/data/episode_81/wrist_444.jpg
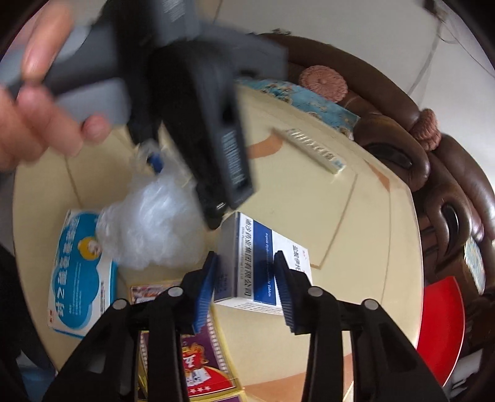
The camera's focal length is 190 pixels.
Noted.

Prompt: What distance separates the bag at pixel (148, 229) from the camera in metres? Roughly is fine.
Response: 0.11 m

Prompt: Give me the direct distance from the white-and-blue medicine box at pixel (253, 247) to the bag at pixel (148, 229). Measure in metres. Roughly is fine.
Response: 0.07 m

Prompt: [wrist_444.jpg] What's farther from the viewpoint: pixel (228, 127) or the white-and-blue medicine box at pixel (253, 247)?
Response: the white-and-blue medicine box at pixel (253, 247)

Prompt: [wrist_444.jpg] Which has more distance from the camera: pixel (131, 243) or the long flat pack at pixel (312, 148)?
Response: the long flat pack at pixel (312, 148)

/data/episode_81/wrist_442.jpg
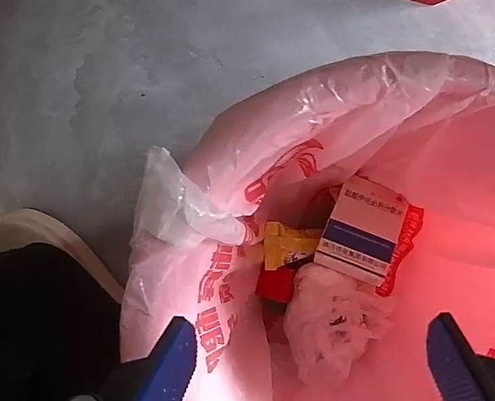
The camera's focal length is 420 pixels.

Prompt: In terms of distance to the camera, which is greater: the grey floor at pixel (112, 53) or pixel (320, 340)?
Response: the grey floor at pixel (112, 53)

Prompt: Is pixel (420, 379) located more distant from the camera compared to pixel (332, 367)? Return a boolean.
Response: false

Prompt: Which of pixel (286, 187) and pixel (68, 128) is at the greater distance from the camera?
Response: pixel (68, 128)

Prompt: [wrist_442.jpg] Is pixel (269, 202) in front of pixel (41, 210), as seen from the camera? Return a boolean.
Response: true

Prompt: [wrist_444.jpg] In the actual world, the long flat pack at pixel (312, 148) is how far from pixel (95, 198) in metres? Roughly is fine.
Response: 0.36 m

